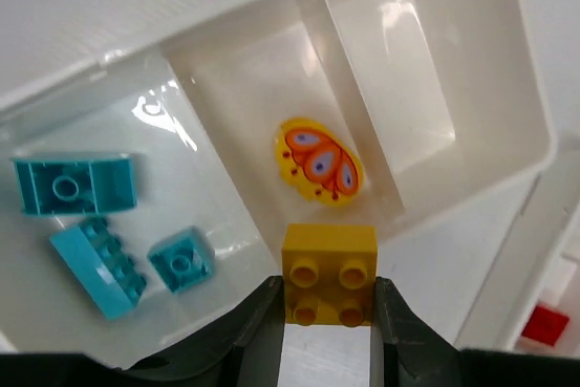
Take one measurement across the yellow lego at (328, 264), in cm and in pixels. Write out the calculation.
Physical size ≈ 3.5 cm
Edges: (327, 324), (330, 225)
Size in the image = √((330 − 327)² + (324 − 225)²) = 99 px
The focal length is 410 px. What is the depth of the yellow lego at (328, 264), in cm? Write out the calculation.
Depth = focal length × physical size / size in the image = 410 × 3.5 / 99 = 14.5 cm
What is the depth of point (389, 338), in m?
0.090
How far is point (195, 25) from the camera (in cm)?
25.5
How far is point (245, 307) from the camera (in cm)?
11.2
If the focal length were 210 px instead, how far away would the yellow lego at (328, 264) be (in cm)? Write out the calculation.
Depth = focal length × physical size / size in the image = 210 × 3.5 / 99 = 7.4 cm
